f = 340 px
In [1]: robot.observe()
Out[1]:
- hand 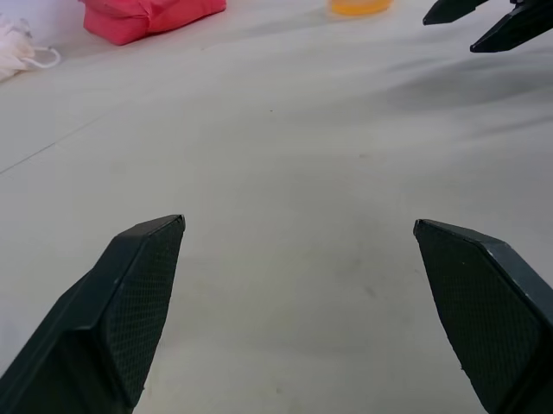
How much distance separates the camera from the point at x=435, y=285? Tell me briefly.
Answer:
It's roughly 9.0 centimetres from the lens.
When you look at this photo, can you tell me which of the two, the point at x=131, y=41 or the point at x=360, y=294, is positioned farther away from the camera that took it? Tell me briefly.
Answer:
Farther: the point at x=131, y=41
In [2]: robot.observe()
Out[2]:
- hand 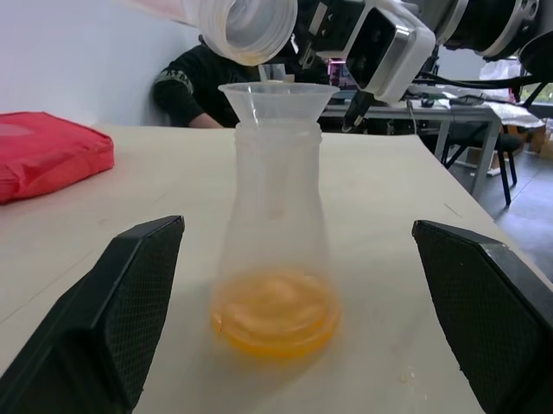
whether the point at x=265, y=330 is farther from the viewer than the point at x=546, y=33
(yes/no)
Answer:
No
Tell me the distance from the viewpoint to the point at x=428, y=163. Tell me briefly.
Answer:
The camera is 59.0 centimetres from the point at x=428, y=163.
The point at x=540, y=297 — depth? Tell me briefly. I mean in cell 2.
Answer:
I'd estimate 6.0 centimetres.
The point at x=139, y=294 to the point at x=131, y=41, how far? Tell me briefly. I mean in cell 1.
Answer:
That's roughly 60.3 centimetres.
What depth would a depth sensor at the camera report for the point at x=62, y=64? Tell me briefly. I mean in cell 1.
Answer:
It's 55.3 centimetres away.
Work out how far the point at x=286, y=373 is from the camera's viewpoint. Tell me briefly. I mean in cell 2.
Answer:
18.5 centimetres.
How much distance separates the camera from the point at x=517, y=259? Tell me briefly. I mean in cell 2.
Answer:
Roughly 6.9 centimetres from the viewpoint.
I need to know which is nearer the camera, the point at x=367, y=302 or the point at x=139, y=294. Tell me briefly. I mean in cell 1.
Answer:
The point at x=139, y=294 sits closer.
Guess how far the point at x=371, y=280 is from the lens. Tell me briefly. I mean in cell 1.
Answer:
Estimated at 14.6 centimetres.
